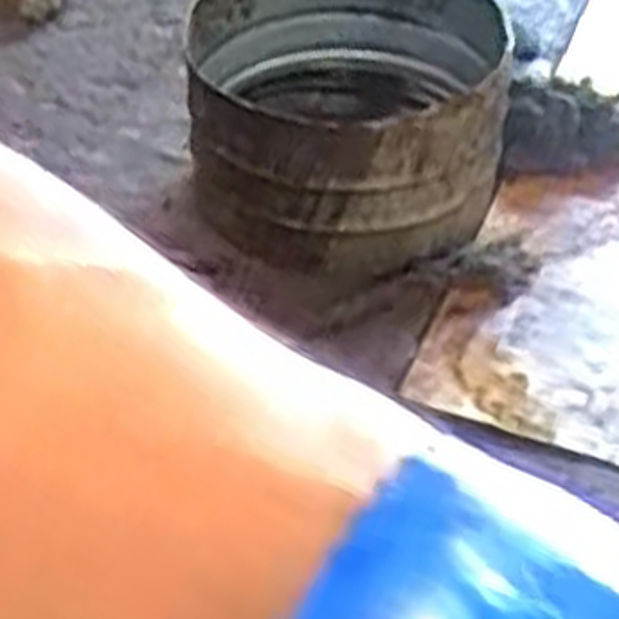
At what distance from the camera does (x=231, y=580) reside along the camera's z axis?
0.620 ft

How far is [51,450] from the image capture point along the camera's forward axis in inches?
8.23

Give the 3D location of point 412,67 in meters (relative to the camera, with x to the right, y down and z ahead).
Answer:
(0.076, -0.178, 1.012)

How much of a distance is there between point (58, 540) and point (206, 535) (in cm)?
2.7

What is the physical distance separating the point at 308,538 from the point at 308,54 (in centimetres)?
90.6

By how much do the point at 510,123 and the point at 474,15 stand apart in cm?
8.7

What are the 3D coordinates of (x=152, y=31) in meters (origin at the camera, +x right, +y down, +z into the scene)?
(-0.131, -0.232, 1.142)

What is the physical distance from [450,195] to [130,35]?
1.166 feet

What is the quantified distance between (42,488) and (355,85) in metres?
0.871

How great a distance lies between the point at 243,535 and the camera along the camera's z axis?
189mm

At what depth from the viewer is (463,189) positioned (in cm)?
94.8

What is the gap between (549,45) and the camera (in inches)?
42.80

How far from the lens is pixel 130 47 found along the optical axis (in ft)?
3.746

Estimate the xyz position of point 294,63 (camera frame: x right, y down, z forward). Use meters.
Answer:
(-0.012, -0.191, 1.069)

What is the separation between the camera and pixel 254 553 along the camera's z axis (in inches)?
7.37

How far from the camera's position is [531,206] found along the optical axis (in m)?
1.016

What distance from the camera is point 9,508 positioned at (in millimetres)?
210
